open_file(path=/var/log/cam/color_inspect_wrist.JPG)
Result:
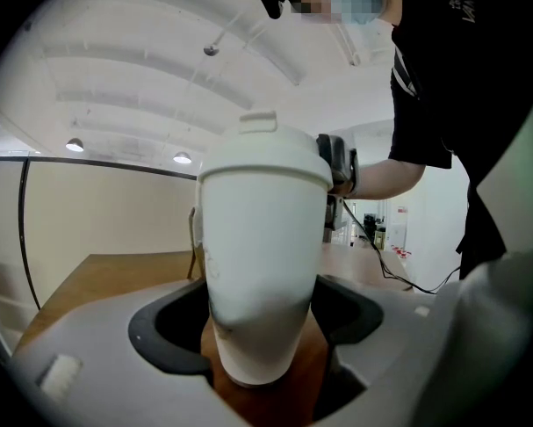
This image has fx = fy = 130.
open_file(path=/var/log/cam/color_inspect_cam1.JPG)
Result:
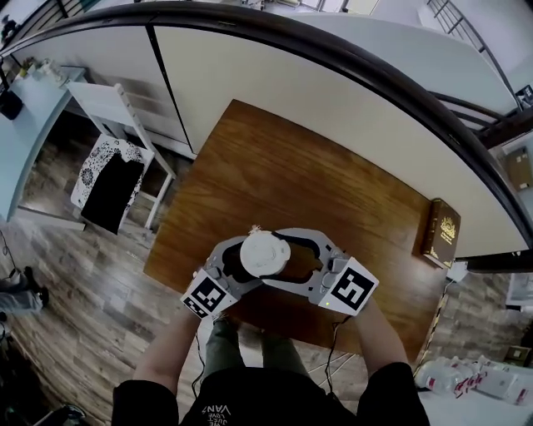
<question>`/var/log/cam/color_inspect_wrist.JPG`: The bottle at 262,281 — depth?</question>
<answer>~0.056 m</answer>
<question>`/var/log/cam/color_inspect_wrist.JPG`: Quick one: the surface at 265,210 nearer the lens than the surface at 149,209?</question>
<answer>Yep</answer>
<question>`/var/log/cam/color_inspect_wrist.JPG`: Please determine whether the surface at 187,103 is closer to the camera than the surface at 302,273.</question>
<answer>Nope</answer>
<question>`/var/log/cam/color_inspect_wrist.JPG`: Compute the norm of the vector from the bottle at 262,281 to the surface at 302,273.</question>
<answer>~0.022 m</answer>
